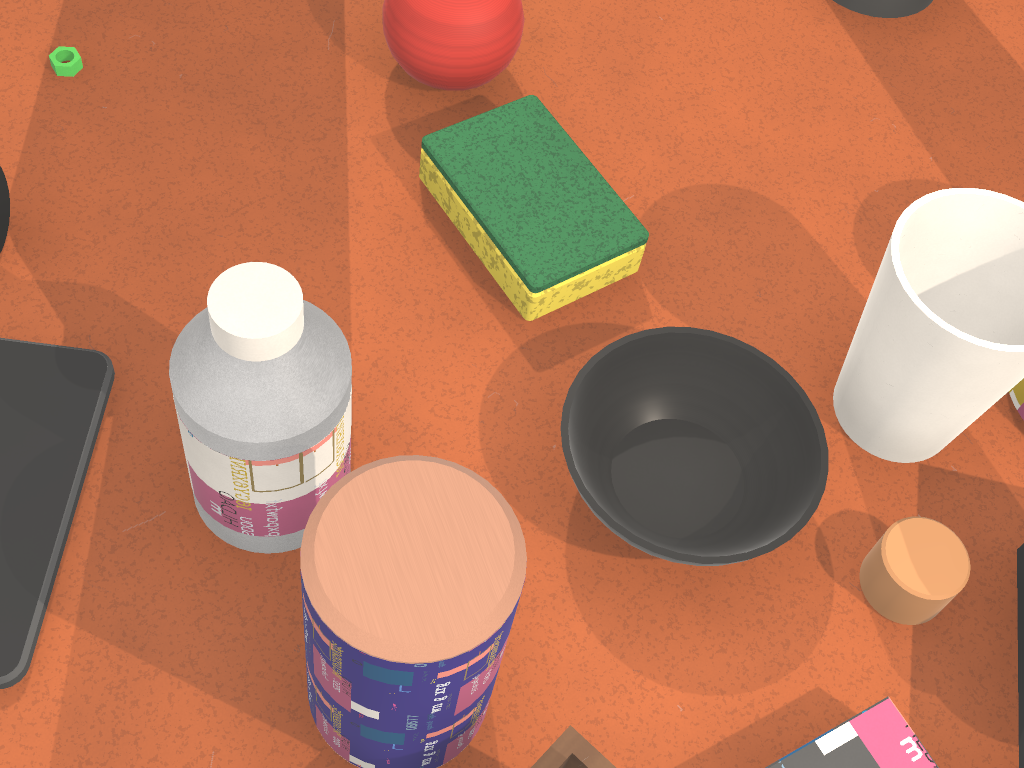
Estimate the true distance between the bottle near (262,407) and pixel (921,688). No need to be exact. about 0.27 meters
Please estimate how far the cylinder near (914,570) lies from the cup near (921,357). No need to be exact. about 0.08 meters
Say which is more distant from the camera: the cup near (921,357) or the nut near (66,56). the nut
distance camera the cylinder near (914,570)
No need to be exact. about 0.50 meters
Need depth of the bottle near (262,407) from the camera. No need to be exact. about 0.43 meters
Quick check: how far is the nut near (66,56) from pixel (185,195)? No need to be exact. about 0.10 meters
How far does the camera sit from pixel (79,562)? No need to be exact. about 0.49 meters
